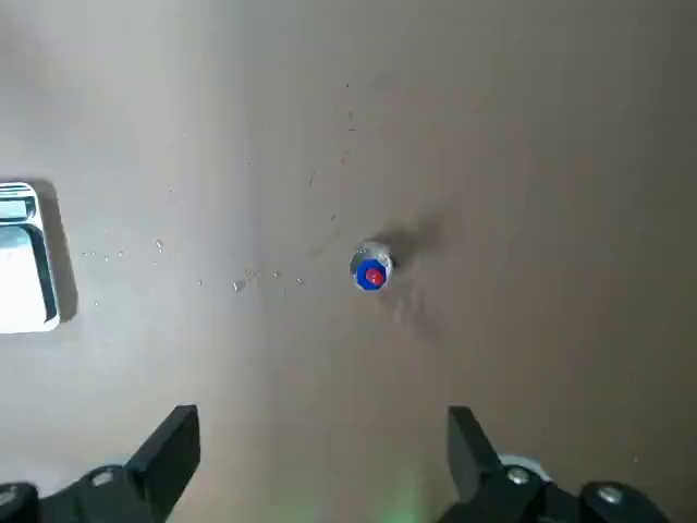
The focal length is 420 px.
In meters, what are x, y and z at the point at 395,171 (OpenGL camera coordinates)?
(0.061, 0.122, -0.563)

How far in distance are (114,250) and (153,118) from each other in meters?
0.189

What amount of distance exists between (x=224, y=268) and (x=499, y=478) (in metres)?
0.538

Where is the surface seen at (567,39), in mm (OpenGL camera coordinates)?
(276, 283, -529)

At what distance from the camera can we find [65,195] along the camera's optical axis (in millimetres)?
572

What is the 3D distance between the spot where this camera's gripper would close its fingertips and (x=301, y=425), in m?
0.517

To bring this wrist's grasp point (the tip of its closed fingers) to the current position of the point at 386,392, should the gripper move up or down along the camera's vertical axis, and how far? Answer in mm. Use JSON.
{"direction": "down", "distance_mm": 136}

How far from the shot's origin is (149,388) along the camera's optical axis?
624 millimetres

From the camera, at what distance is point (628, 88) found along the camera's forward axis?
539mm

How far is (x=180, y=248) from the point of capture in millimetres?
585

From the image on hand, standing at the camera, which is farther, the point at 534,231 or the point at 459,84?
the point at 534,231

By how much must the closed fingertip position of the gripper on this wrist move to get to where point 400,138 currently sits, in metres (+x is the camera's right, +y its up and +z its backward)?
(0.075, 0.218, -0.399)

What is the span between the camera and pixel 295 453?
64.2cm

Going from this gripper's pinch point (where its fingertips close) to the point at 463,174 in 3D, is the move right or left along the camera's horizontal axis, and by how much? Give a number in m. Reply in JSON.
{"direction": "right", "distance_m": 0.160}

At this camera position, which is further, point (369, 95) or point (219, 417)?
point (219, 417)

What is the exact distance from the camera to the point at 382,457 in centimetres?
64.1

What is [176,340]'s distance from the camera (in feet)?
2.000

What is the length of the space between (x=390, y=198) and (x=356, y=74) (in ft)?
0.541

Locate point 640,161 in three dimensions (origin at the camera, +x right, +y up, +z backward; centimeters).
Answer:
(38.7, 13.5, -55.6)

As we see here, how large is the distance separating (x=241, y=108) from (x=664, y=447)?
787 millimetres

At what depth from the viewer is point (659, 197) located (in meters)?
0.564

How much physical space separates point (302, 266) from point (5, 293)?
0.400 metres

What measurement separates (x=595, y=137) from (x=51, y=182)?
0.731 metres

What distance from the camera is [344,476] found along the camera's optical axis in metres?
0.648

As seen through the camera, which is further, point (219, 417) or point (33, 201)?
point (219, 417)
